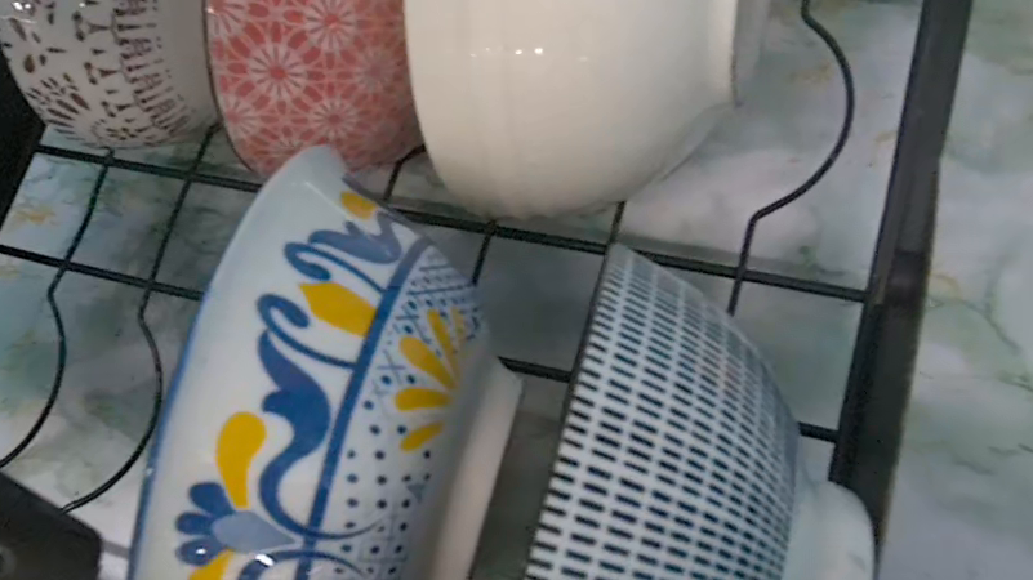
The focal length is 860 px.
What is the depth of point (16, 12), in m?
0.232
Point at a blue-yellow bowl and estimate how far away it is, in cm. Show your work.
Location: (303, 447)
Edge pixels: (168, 402), (443, 506)
Span in the image = sqrt((443 - 168)^2 + (506 - 402)^2) = 294 px
Physical span: about 5.2 cm
Depth = focal length * physical span / span in the image = 860 * 5.2 / 294 = 15.2 cm
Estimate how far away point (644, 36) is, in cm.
18.7
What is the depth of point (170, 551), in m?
0.147
